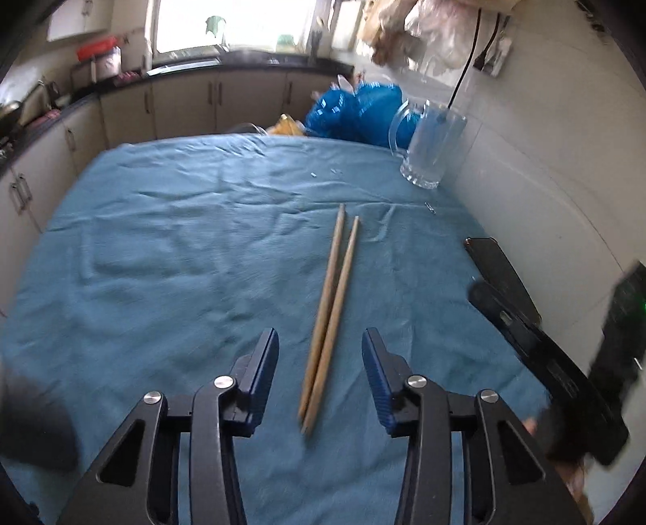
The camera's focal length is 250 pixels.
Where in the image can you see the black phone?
501,275

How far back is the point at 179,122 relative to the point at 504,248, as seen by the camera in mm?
About 589 mm further away.

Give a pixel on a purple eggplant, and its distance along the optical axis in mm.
No purple eggplant in view, so I can't say.

